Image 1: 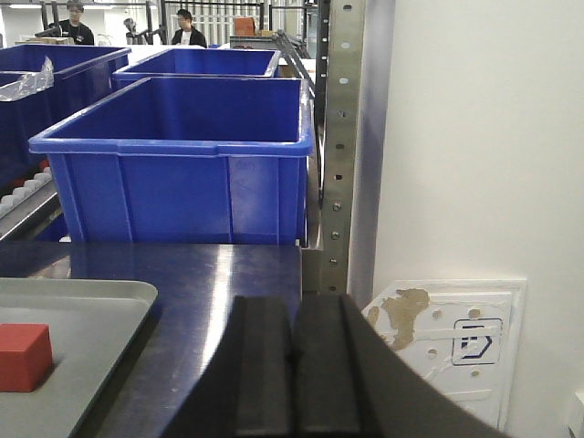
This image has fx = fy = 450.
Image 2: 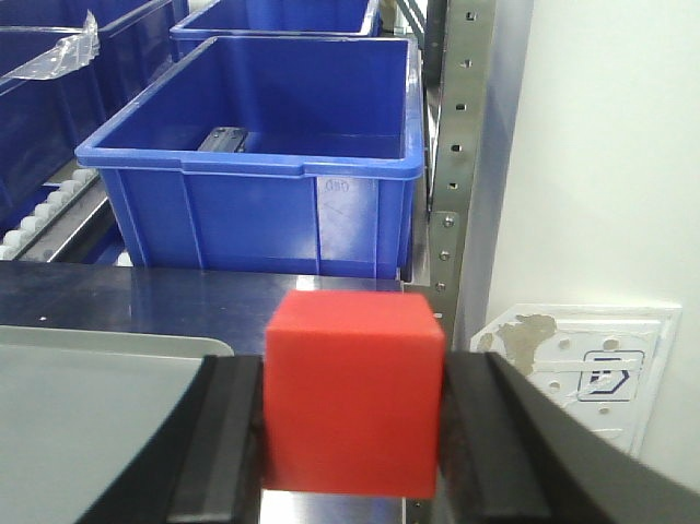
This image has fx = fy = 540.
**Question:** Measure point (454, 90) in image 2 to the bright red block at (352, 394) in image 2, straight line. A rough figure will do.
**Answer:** approx 0.56 m

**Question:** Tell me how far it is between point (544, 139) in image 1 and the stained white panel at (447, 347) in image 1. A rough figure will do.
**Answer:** My estimate is 0.40 m.

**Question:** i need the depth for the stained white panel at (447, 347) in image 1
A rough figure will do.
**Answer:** It's roughly 0.84 m from the lens.

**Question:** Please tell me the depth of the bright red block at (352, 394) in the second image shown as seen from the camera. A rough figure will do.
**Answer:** Estimated at 0.10 m.

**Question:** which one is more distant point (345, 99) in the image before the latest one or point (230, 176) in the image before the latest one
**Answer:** That would be point (345, 99) in the image before the latest one.

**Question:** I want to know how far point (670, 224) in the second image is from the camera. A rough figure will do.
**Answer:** Looks like 0.74 m.

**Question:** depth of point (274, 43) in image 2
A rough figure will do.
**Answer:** About 0.88 m.

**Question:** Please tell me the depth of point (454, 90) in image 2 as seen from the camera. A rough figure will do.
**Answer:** 0.61 m from the camera.

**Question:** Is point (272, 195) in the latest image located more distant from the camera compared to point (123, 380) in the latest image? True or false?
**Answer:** true

